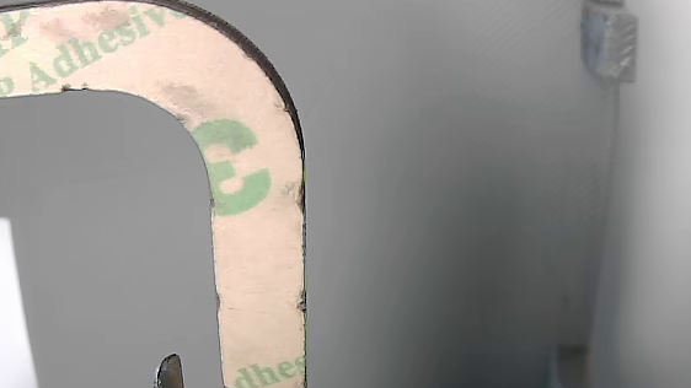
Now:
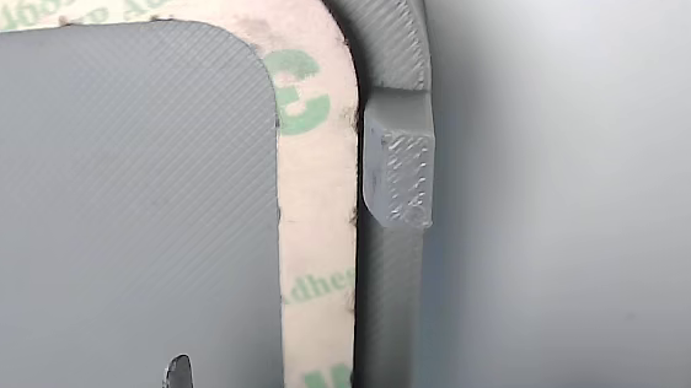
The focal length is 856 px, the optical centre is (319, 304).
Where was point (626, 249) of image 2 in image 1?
out of view
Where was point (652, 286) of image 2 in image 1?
out of view
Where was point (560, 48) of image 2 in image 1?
out of view
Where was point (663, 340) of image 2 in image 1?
out of view
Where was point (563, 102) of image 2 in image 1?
out of view
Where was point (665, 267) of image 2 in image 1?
out of view
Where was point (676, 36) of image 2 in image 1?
out of view
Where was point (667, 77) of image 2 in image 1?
out of view
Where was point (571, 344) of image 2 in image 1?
out of view
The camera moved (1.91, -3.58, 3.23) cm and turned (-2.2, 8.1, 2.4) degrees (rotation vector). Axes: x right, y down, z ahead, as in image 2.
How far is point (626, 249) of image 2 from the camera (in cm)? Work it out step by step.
Match in image 1: out of view, so can't triangulate
Estimated depth: about 17.4 cm
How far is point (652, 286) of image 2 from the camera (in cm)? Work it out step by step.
Match in image 1: out of view, so can't triangulate
Estimated depth: about 17.7 cm
